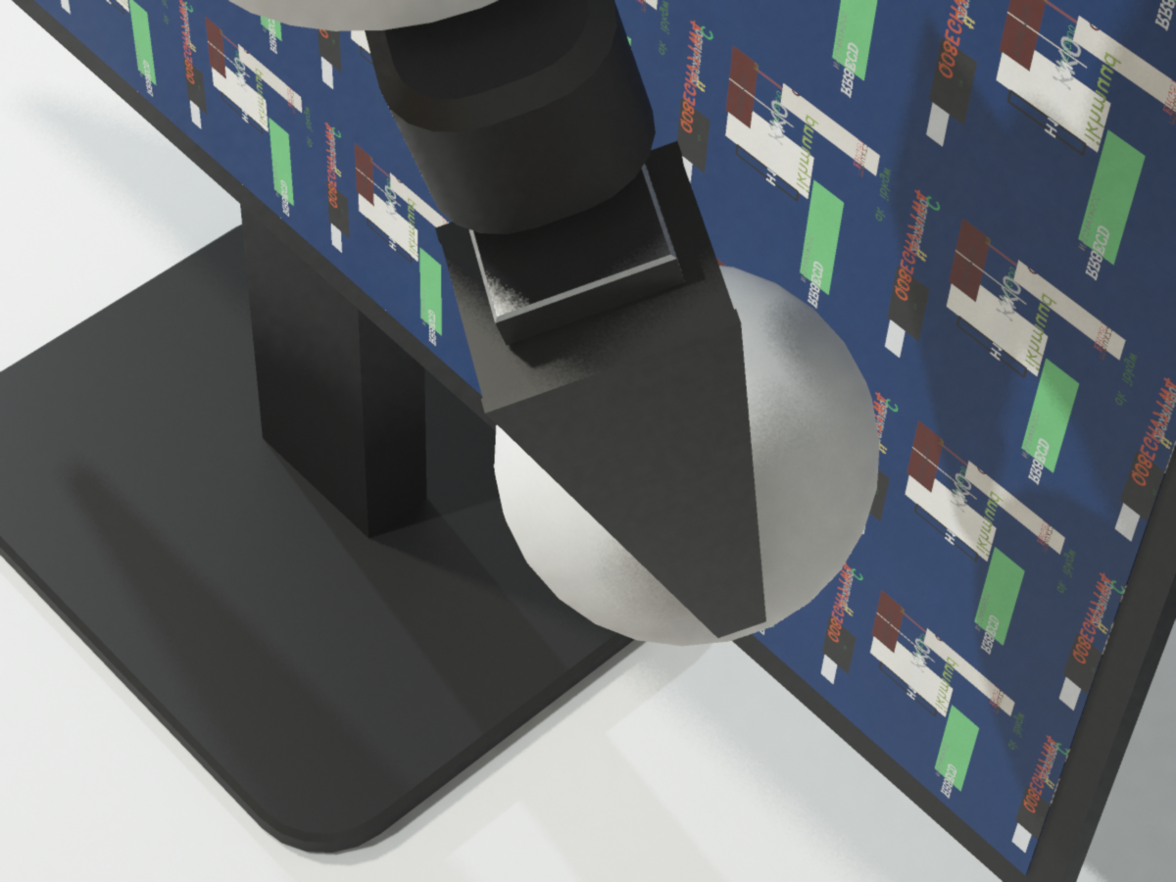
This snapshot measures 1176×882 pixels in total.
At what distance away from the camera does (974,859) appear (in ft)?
2.663

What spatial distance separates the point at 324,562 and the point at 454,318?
17.5cm

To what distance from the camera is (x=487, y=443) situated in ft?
2.923

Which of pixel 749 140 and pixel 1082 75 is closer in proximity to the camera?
pixel 1082 75

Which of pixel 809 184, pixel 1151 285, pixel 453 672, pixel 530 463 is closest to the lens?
pixel 530 463

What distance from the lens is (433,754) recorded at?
32.12 inches

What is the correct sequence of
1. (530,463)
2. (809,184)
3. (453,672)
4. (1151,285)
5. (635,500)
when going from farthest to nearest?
(453,672), (809,184), (1151,285), (530,463), (635,500)

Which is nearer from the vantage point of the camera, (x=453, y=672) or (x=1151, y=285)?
(x=1151, y=285)

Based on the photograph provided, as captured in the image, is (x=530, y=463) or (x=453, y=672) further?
(x=453, y=672)

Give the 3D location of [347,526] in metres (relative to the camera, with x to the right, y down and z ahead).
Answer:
(-0.079, 0.028, 0.868)

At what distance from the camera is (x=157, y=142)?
98.4 centimetres

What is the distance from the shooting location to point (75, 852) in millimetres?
802

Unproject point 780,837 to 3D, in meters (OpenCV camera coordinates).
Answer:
(0.059, 0.121, 0.814)

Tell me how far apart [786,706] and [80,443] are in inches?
9.83

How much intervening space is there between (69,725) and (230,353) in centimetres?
15.0

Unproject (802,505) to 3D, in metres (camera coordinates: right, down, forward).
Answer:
(0.035, 0.011, 0.436)

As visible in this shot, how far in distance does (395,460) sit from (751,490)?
473 millimetres

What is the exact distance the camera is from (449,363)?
724 millimetres

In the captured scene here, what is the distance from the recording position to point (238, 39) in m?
0.714

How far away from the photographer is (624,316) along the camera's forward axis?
0.331m

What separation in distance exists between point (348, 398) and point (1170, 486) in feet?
1.172

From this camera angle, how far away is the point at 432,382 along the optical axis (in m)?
0.906

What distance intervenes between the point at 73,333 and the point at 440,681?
19.1cm
